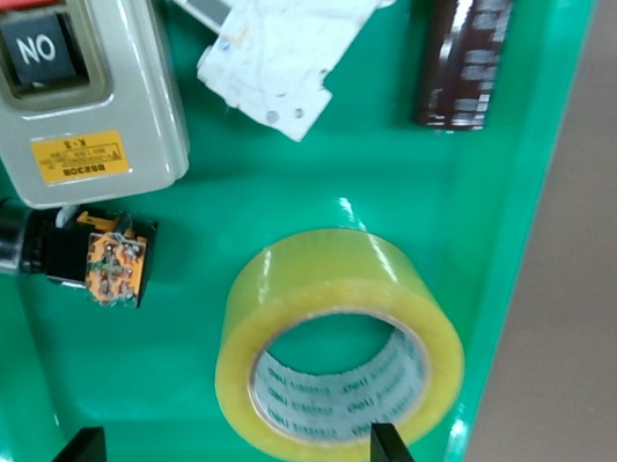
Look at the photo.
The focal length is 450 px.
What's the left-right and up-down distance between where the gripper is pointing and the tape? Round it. 2 inches to the right and 0 inches up
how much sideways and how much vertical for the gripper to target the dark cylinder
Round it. 3 inches to the right and 5 inches up
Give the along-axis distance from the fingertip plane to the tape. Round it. approx. 4 inches
